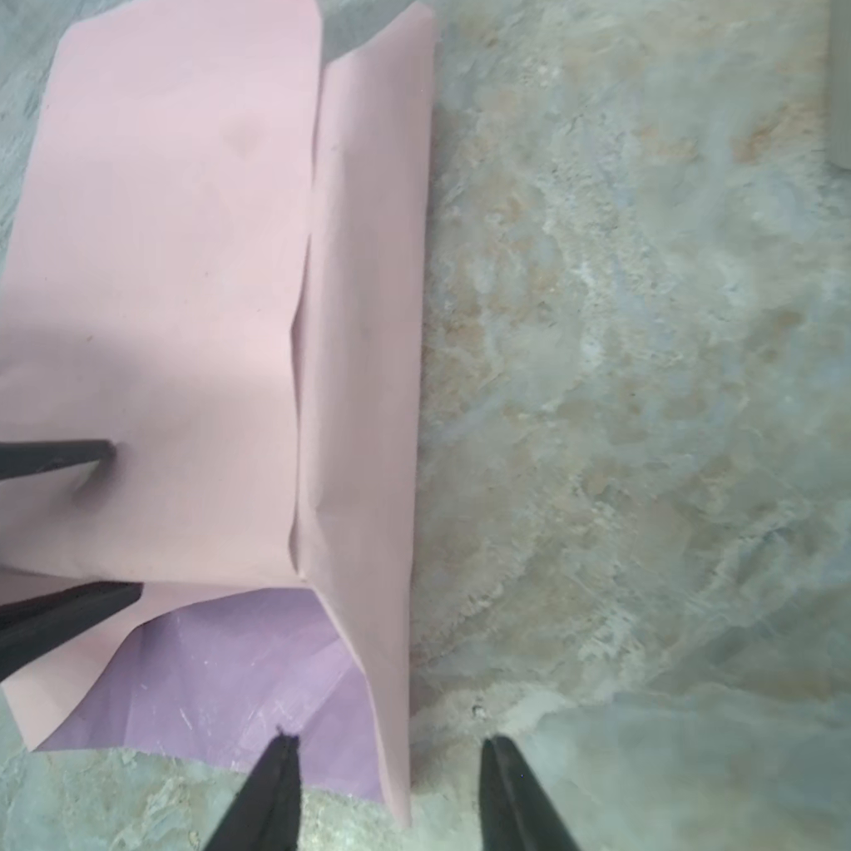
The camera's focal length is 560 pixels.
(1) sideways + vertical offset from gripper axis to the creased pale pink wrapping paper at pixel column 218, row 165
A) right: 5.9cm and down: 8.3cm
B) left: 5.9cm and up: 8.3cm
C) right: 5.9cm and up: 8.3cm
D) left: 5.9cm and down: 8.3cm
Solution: B
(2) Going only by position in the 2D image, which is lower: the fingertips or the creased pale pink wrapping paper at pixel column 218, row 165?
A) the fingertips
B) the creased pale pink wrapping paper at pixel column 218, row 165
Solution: A
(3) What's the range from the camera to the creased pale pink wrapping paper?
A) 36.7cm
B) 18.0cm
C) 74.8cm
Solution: B
